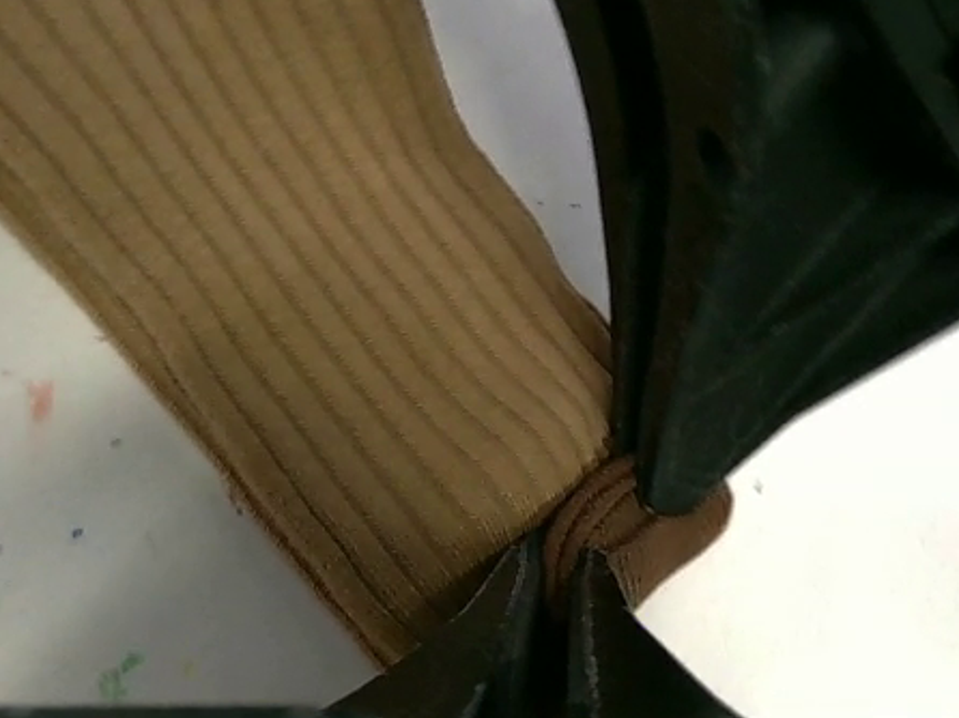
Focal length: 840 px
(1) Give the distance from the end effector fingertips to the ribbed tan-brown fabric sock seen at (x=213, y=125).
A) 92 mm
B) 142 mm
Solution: A
